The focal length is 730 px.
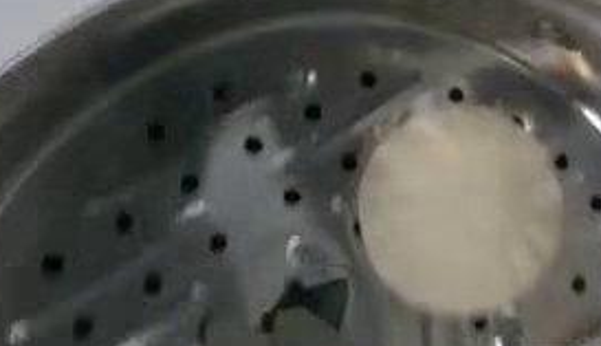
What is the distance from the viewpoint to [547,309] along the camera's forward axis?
0.27m

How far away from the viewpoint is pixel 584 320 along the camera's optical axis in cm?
27.6

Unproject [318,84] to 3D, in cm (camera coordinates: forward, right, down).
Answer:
(27.3, 0.7, -3.3)

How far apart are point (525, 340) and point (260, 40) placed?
0.488 ft

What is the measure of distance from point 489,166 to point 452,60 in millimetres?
43

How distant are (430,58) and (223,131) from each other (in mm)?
80

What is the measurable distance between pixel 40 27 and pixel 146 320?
0.21 metres

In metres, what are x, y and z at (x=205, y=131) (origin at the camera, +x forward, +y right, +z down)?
(0.268, -0.031, -0.015)

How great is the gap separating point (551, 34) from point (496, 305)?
104 mm

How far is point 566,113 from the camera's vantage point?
0.861ft

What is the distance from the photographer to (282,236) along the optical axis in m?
0.27

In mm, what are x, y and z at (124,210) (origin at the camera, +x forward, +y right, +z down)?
(264, -56, 12)

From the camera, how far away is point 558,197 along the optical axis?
0.27m

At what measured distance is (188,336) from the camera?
10.41 inches

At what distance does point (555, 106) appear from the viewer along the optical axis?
263 millimetres

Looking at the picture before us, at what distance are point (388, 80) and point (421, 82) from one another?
0.01m

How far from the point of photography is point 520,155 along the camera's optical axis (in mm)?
272

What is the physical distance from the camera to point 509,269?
0.27m

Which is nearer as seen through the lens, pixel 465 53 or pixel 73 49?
pixel 73 49
